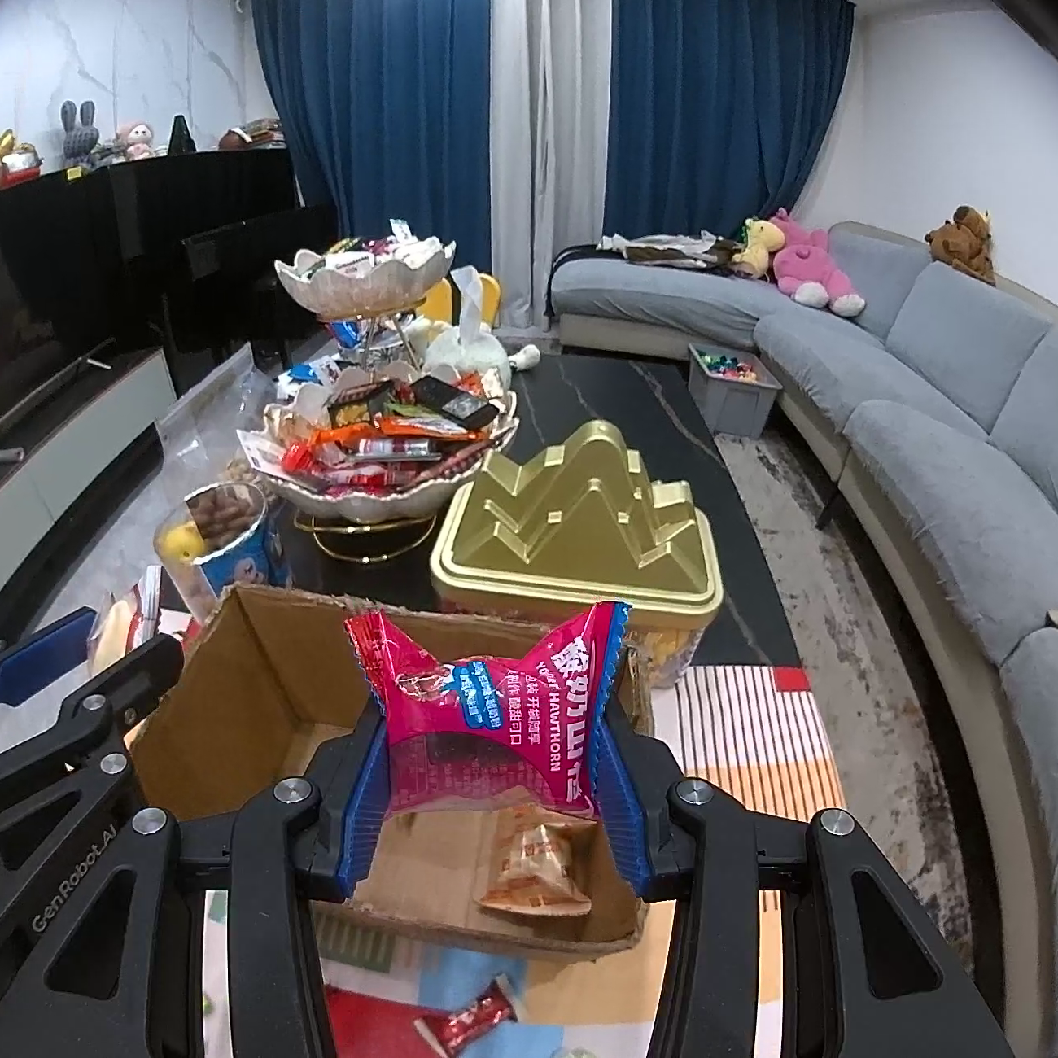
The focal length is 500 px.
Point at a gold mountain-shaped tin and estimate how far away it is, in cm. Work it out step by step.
Position in the image: (546, 538)
Endpoints: (464, 485), (722, 589)
Apparent size = sqrt((722 - 464)^2 + (589 - 485)^2) = 278 px
Real size: about 19.5 cm
Depth = focal length * real size / apparent size = 500 * 19.5 / 278 = 35.1 cm
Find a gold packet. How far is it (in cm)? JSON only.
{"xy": [532, 857], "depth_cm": 24.8}
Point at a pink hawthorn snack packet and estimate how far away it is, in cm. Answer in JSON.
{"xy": [478, 732], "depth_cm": 9.6}
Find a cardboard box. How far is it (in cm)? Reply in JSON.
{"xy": [270, 684], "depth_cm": 31.4}
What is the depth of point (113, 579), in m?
1.065
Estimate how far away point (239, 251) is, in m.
1.386
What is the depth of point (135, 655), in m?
0.124
